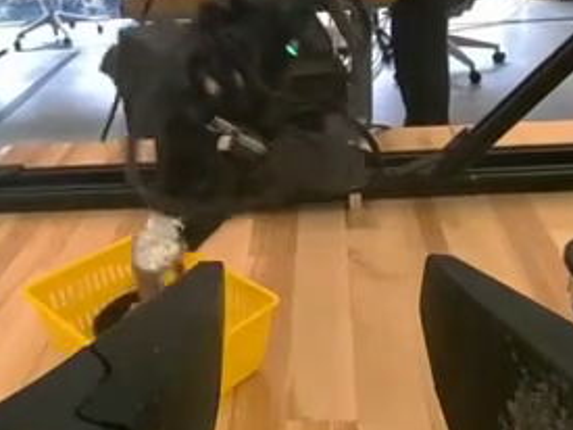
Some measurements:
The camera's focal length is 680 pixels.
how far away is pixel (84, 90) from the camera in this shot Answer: 386.2 cm
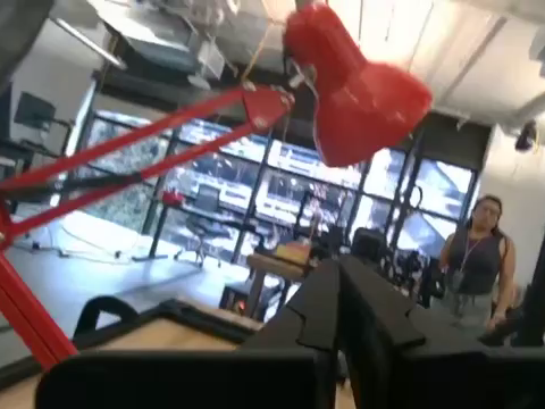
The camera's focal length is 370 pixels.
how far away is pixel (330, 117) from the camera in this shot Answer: 33.4 cm
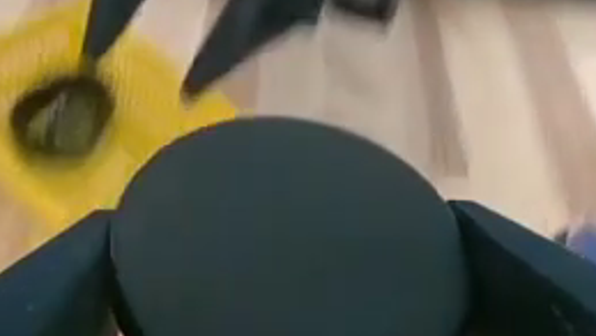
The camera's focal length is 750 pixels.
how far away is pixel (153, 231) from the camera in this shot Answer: 9.4 cm
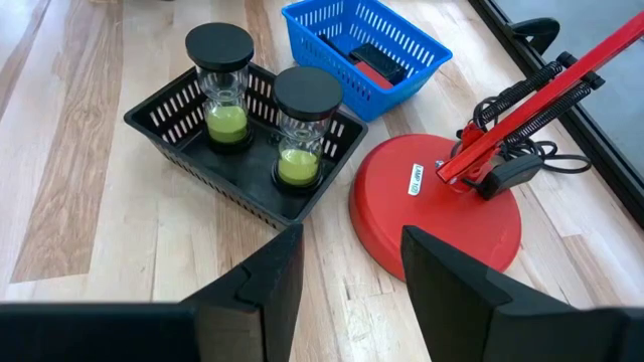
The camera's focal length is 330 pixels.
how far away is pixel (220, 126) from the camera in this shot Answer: 27.5 cm
